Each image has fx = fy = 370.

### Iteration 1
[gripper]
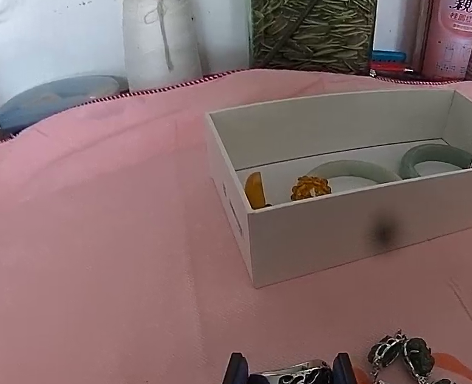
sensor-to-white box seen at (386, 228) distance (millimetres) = 166

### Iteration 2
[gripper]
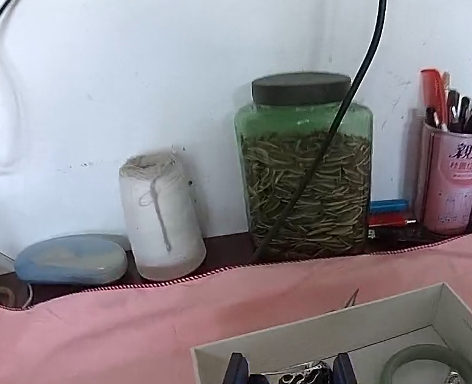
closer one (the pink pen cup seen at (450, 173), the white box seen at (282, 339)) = white box
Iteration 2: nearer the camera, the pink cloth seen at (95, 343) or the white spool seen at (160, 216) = pink cloth
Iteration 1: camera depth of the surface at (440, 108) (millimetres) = 246
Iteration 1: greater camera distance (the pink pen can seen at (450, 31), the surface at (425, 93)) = pink pen can seen at (450, 31)
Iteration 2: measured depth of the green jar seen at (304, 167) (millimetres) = 302
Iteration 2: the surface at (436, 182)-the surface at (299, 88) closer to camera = surface at (299, 88)
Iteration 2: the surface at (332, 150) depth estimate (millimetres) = 293
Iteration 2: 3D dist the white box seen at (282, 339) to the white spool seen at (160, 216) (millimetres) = 165
